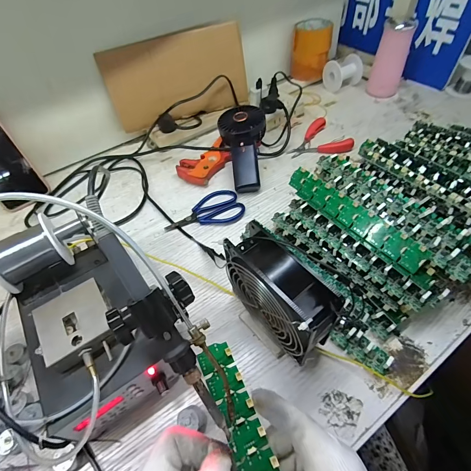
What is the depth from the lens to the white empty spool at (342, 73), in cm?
69.7
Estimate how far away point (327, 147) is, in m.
0.581
